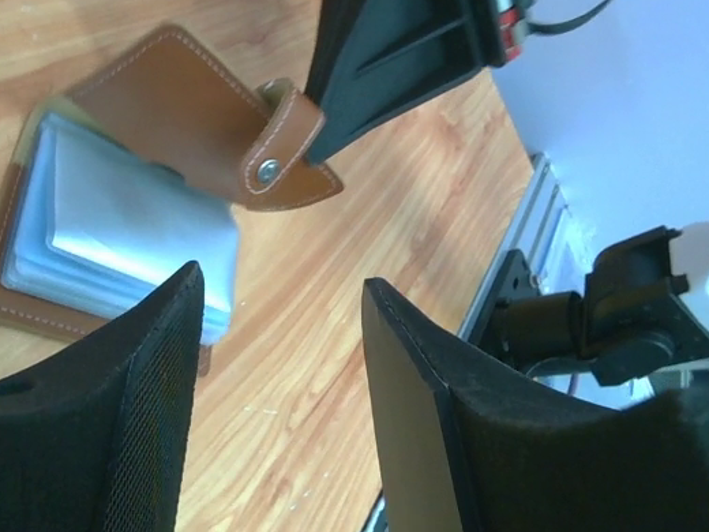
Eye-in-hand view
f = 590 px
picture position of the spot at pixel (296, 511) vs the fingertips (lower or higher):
lower
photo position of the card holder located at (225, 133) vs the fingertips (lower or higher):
higher
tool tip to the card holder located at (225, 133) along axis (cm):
8
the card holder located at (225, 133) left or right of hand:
left
